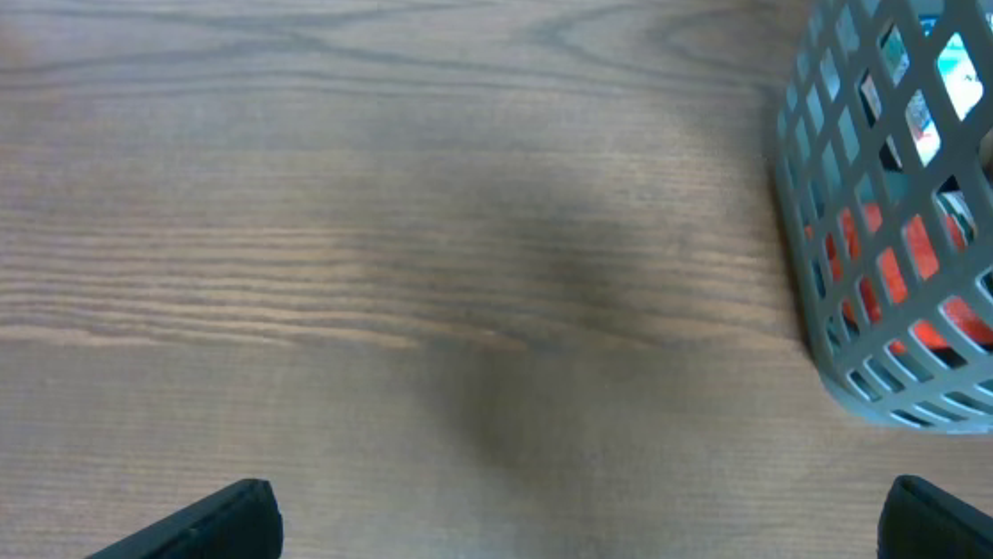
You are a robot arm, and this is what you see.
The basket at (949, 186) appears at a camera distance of 0.189 m.
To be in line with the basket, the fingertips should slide 0.131 m to the right.
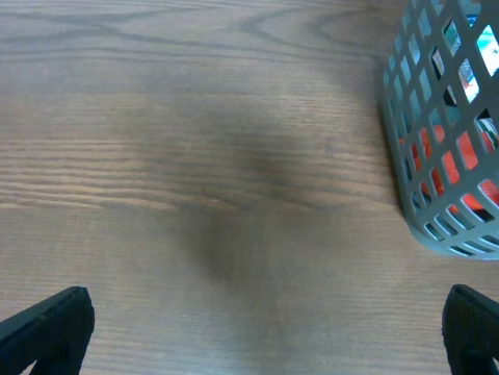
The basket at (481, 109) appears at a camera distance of 0.185 m.
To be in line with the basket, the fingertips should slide 0.128 m to the right.
